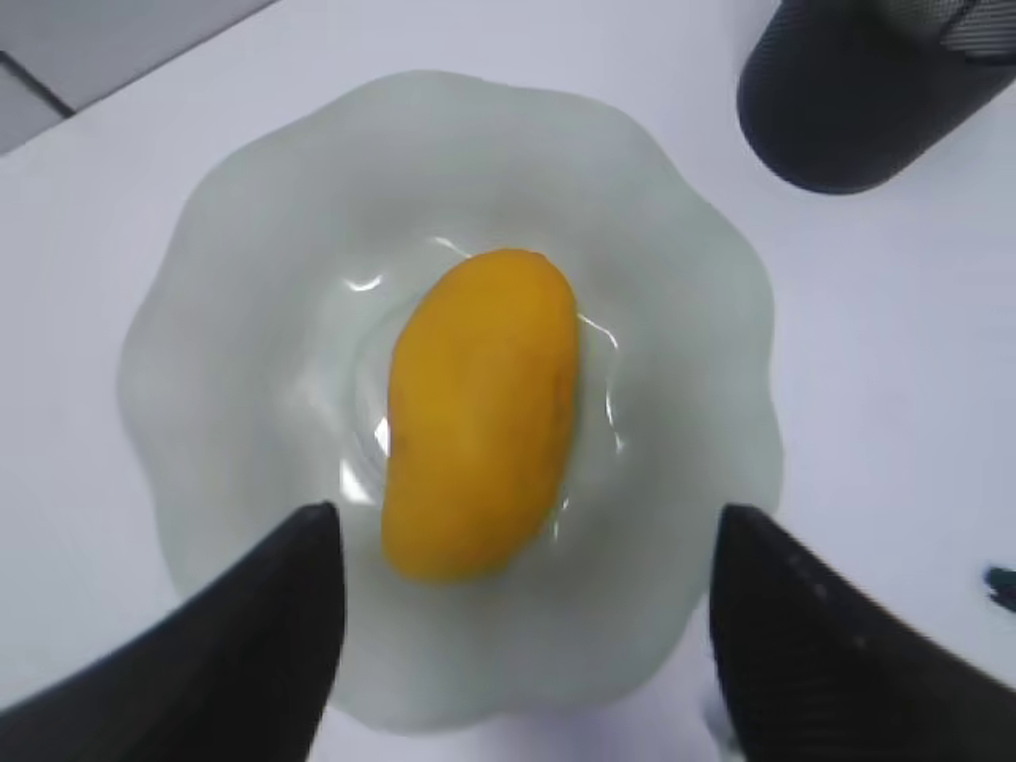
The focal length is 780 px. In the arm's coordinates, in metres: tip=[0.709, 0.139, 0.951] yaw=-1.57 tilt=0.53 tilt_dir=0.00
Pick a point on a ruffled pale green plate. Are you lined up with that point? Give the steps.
Ruffled pale green plate: pixel (240, 304)
Spot straight below the gripper: (514, 517)
Offset right in the image ≈ -0.096 m
Offset up in the image ≈ 0.071 m
Image right, in the arm's axes = (cos(yaw), sin(yaw)) = (cos(-1.57), sin(-1.57)) = (0.001, -1.000)
Image up, in the arm's axes = (-sin(yaw), cos(yaw)) = (1.000, 0.001)
Move = offset right · image right + offset up · image up = -0.096 · (0.001, -1.000) + 0.071 · (1.000, 0.001) = (0.071, 0.096) m
Goal = tip + move = (0.709, 0.139) + (0.071, 0.096) = (0.780, 0.235) m
Distance to move = √(0.071² + 0.096²) = 0.119 m
Lined up (within 0.02 m)? 0.119 ≥ 0.02, so no
